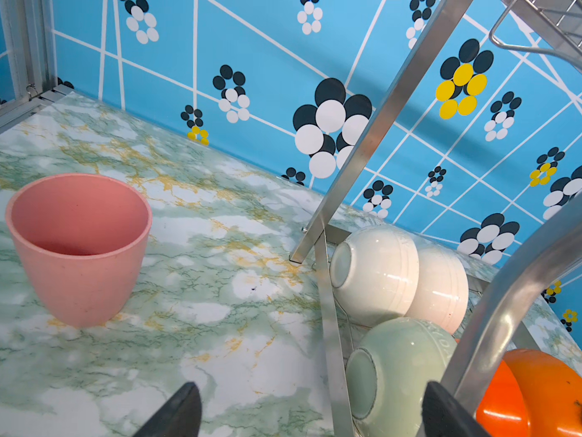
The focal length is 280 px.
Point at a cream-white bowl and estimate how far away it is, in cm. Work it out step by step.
Pixel: (375, 259)
Opposite edges: (332, 286), (418, 264)
Size in pixels = sqrt((418 - 332)^2 + (286 - 264)^2) = 89 px
True size: about 9.5 cm
Distance = focal length * true size / size in pixels = 280 * 9.5 / 89 = 29.9 cm
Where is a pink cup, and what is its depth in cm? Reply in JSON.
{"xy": [79, 219], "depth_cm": 23.3}
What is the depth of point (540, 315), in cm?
69.8
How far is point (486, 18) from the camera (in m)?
0.46
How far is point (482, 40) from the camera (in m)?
0.48
